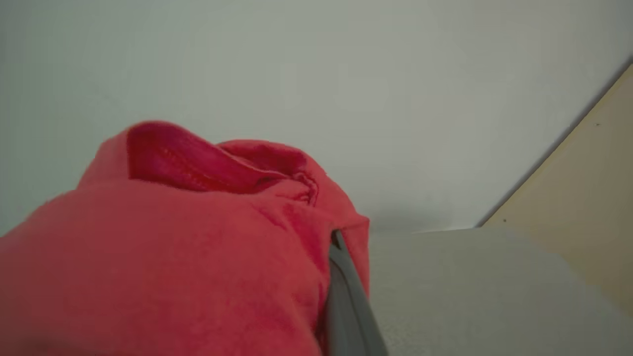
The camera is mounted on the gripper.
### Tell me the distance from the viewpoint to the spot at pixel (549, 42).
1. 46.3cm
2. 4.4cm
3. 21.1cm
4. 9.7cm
1

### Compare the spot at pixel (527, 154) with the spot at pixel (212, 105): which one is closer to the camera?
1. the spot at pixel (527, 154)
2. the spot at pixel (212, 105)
2

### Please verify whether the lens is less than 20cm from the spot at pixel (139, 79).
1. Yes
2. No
2

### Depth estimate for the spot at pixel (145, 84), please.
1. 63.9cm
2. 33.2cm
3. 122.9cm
2

